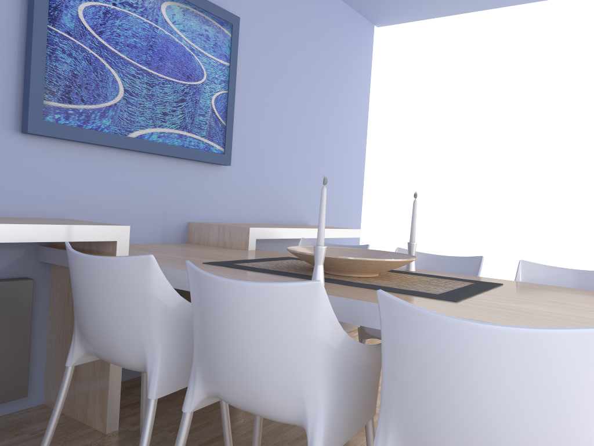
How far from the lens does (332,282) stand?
5.49ft

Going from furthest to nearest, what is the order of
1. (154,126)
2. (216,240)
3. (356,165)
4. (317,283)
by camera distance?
1. (356,165)
2. (216,240)
3. (154,126)
4. (317,283)

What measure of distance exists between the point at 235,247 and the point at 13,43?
4.52 ft

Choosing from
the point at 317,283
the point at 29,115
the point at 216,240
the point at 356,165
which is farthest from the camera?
the point at 356,165

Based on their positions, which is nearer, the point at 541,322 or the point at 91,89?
the point at 541,322

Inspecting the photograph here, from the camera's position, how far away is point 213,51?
9.73ft

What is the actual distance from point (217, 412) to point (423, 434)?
1.53 metres

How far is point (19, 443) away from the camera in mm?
1942

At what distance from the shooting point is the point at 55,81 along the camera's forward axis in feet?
7.23

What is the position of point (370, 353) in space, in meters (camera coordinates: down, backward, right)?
(0.35, -1.39, 0.20)

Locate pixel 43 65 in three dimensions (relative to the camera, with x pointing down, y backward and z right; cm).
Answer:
(-66, -215, -106)

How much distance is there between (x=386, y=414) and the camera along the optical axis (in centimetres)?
110

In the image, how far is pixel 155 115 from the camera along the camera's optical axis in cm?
266

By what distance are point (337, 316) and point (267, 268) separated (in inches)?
23.2

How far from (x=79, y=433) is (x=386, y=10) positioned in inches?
153

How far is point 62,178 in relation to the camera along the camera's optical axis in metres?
2.33

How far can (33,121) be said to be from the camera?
84.0 inches

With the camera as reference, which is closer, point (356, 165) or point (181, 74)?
point (181, 74)

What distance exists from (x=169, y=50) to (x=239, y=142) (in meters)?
0.78

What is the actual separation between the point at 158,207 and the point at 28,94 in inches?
34.9

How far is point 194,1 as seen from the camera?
2.81m

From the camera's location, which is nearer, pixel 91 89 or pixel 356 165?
pixel 91 89

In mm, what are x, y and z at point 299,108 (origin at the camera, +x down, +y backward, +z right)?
(-850, -3835, 15)
